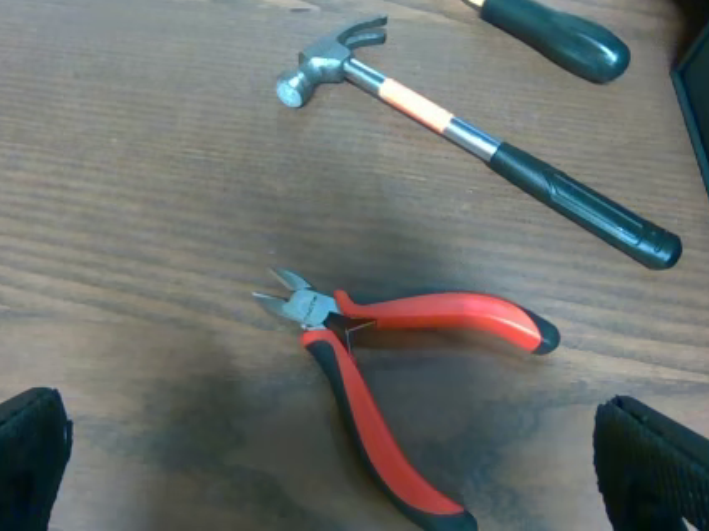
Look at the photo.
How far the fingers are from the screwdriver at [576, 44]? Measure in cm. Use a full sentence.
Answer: Distance from the claw tips to the screwdriver at [576, 44] is estimated at 23.4 cm.
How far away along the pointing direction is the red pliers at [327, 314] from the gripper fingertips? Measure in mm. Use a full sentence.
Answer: Depth-wise, along the approach, the red pliers at [327, 314] lies in front of the fingers by 90 mm.
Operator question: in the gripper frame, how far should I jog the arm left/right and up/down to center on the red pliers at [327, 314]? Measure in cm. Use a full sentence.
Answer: Aligning the claw with the red pliers at [327, 314] in the gripper's own frame takes 0.2 cm left and 3.9 cm down.
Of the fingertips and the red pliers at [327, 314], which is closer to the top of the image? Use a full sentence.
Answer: The red pliers at [327, 314] is nearer the top of the image than the fingertips.
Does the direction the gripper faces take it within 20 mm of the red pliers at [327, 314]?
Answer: Nope
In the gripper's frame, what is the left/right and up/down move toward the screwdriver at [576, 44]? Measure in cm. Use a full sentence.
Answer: To line the gripper up with the screwdriver at [576, 44] in its own frame, it should move 11.5 cm right and 3.9 cm up.
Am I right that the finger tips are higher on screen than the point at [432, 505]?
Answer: Yep.
